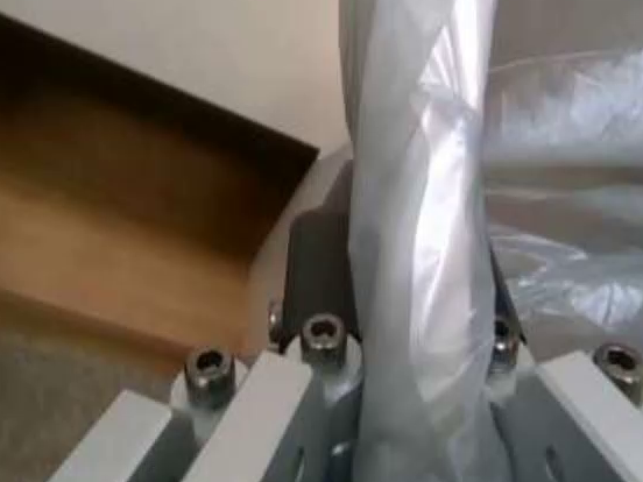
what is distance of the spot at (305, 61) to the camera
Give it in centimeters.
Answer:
approximately 32.3 centimeters
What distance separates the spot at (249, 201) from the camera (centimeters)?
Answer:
approximately 61.2 centimeters
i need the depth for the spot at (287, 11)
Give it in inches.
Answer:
approximately 11.9 inches
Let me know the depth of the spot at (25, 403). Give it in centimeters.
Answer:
approximately 49.8 centimeters
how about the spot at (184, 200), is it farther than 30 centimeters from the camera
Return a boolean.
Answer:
true
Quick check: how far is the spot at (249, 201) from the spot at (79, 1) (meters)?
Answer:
approximately 0.326 meters
